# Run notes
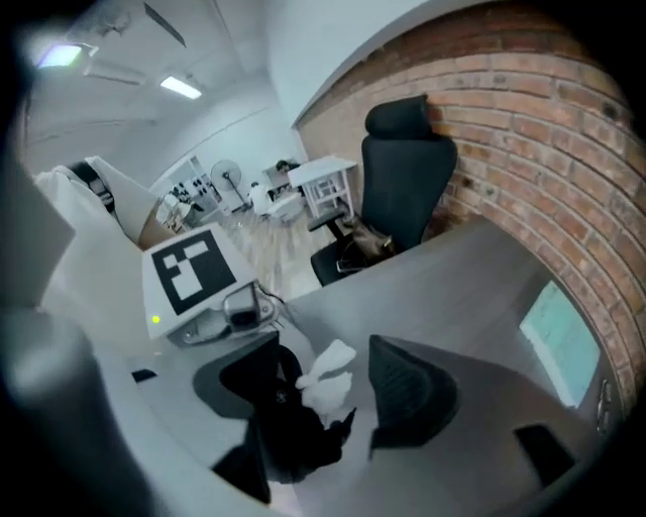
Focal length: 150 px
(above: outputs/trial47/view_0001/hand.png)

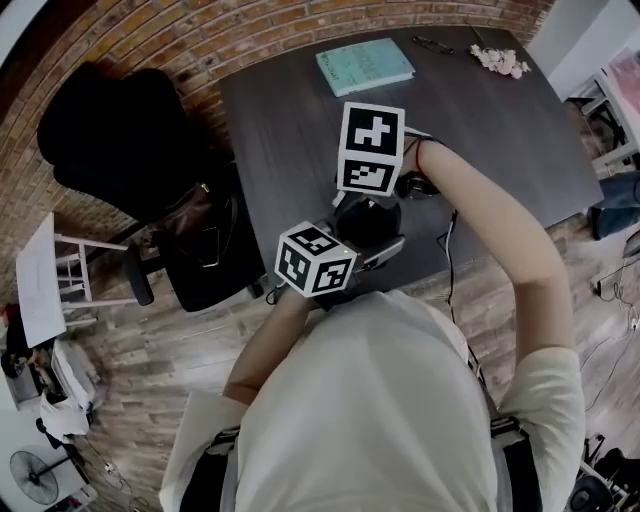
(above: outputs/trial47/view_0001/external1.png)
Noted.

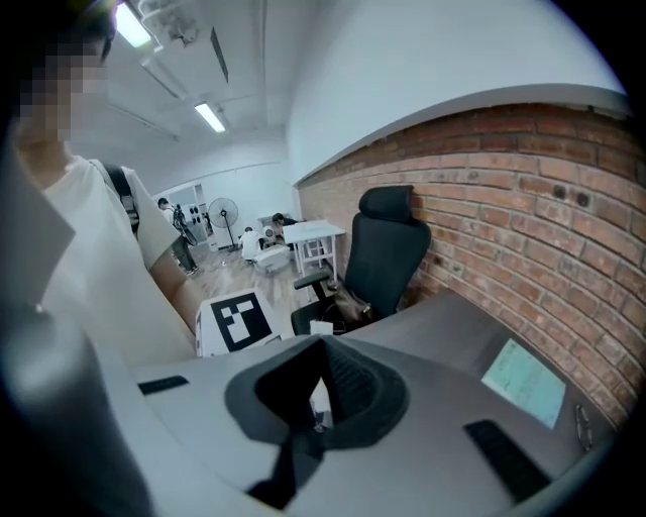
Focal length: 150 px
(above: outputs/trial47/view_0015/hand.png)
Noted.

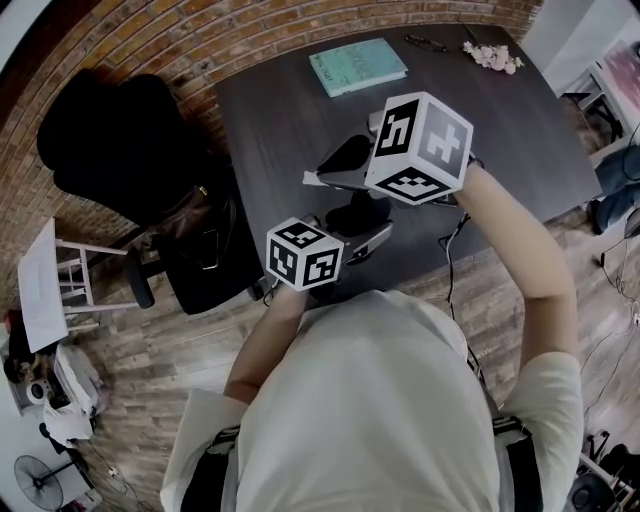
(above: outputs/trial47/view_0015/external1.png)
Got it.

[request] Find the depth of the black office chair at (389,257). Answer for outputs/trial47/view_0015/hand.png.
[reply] 717 mm.
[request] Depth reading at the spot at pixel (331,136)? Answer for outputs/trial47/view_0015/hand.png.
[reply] 1009 mm.
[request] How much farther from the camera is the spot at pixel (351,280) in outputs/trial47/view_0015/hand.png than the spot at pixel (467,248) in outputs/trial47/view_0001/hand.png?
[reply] 627 mm.
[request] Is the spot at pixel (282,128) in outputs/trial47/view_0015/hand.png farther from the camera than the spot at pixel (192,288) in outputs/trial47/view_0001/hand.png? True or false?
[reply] True.
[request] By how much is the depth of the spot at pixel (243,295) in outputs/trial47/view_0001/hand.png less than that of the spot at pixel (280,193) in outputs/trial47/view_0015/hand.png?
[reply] 3545 mm.
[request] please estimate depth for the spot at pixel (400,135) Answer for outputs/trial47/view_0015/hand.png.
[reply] 587 mm.
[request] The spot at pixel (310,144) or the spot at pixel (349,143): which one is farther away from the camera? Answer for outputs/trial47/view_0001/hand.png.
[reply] The spot at pixel (310,144).
